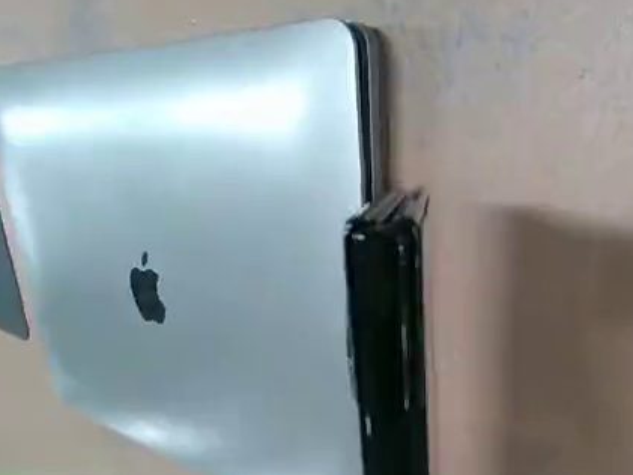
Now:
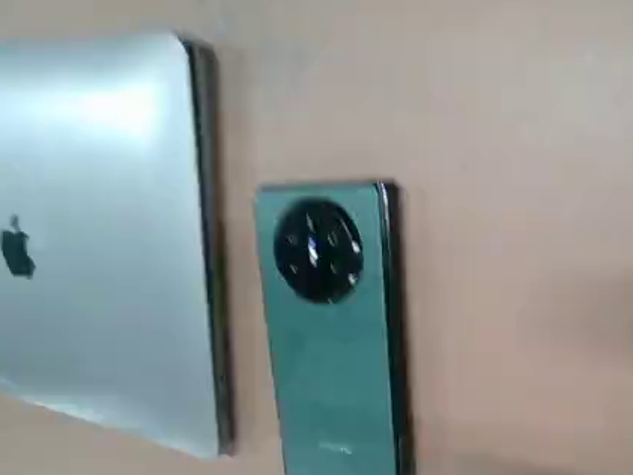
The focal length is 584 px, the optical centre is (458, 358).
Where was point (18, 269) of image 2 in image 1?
[150, 315]
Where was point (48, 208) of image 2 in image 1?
[180, 245]
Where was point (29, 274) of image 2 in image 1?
[160, 319]
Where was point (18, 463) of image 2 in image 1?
out of view
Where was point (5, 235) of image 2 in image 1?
[134, 273]
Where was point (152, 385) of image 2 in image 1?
[297, 460]
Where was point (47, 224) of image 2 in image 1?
[179, 264]
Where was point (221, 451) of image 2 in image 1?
out of view
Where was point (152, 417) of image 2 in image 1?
out of view
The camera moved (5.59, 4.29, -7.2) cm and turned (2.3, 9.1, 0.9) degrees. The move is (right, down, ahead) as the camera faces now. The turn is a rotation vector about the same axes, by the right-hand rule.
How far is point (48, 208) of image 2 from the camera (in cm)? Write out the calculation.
Same point in image 1: (180, 245)
Lens distortion: small
With the camera's turn undone = (180, 245) rotated by (-2.3, -9.1, -0.9) degrees = (57, 265)
Parallax in y = 265 - 208 = 57 px
Pixels from centre = 265 - 358 = -93 px
Depth = (focal length * move down - pixels from centre * move ahead) / parallax = (584 * 4.29 - (-93) * (-7.2)) / 57 = (2505.36 - 669.6) / 57 = 1835.76 / 57 = 32.2 cm
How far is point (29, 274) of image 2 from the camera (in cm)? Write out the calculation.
Same point in image 1: (160, 319)
Lens distortion: small
With the camera's turn undone = (160, 319) rotated by (-2.3, -9.1, -0.9) degrees = (32, 346)
Parallax in y = 346 - 274 = 72 px
Pixels from centre = 346 - 358 = -12 px
Depth = (focal length * move down - pixels from centre * move ahead) / parallax = (584 * 4.29 - (-12) * (-7.2)) / 72 = (2505.36 - 86.4) / 72 = 2418.96 / 72 = 33.6 cm
